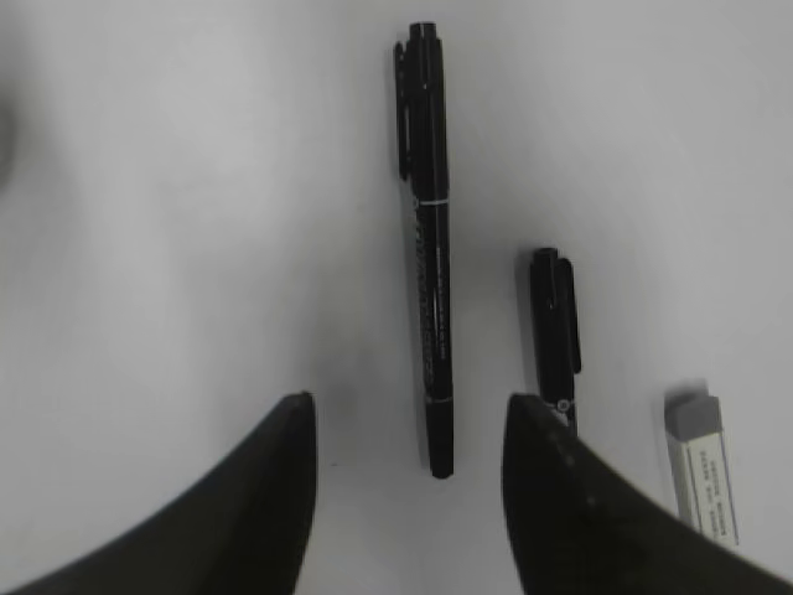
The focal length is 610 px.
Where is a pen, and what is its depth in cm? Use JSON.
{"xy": [416, 61], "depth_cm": 16.9}
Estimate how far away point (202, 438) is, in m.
0.194
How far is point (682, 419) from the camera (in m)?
0.202
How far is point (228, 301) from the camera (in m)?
0.185
